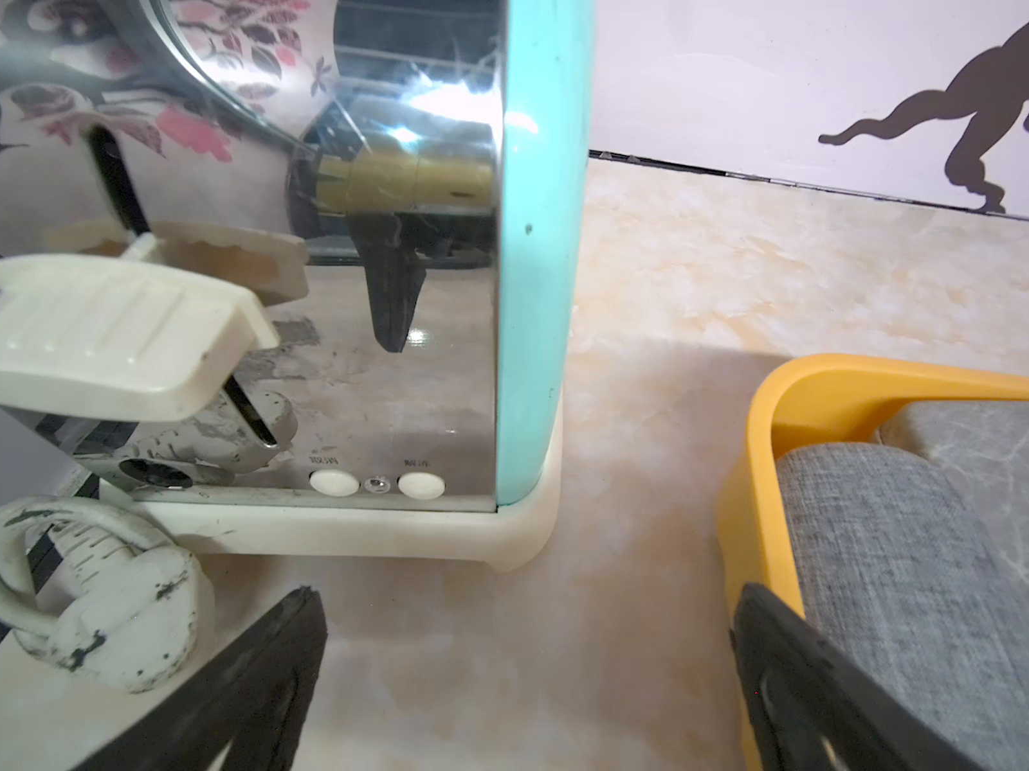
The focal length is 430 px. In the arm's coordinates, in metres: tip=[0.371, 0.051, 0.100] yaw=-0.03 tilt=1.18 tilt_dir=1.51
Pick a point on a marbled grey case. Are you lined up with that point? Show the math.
Marbled grey case: pixel (1002, 453)
Spot straight below the gripper: (507, 677)
Error right in the picture ≈ 0.167 m
Error up in the picture ≈ 0.052 m
Picture right, in the arm's axes = (cos(yaw), sin(yaw)) = (cos(-0.03), sin(-0.03)) = (1.000, -0.030)
Picture up, in the arm's axes = (-sin(yaw), cos(yaw)) = (0.030, 1.000)
Move = error right × picture right + error up × picture up = 0.167 × (1.000, -0.030) + 0.052 × (0.030, 1.000) = (0.169, 0.047) m
Goal = tip + move = (0.371, 0.051) + (0.169, 0.047) = (0.540, 0.098) m
Length of the move = √(0.169² + 0.047²) = 0.175 m
Lined up (within 0.02 m)? 0.175 ≥ 0.02, so no
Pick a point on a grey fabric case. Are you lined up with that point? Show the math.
Grey fabric case: pixel (902, 568)
Spot straight below the gripper: (507, 677)
Error right in the picture ≈ 0.106 m
Error up in the picture ≈ 0.014 m
Picture right, in the arm's axes = (cos(yaw), sin(yaw)) = (cos(-0.03), sin(-0.03)) = (1.000, -0.030)
Picture up, in the arm's axes = (-sin(yaw), cos(yaw)) = (0.030, 1.000)
Move = error right × picture right + error up × picture up = 0.106 × (1.000, -0.030) + 0.014 × (0.030, 1.000) = (0.106, 0.011) m
Goal = tip + move = (0.371, 0.051) + (0.106, 0.011) = (0.477, 0.062) m
Length of the move = √(0.106² + 0.011²) = 0.107 m
Lined up (within 0.02 m)? 0.107 ≥ 0.02, so no
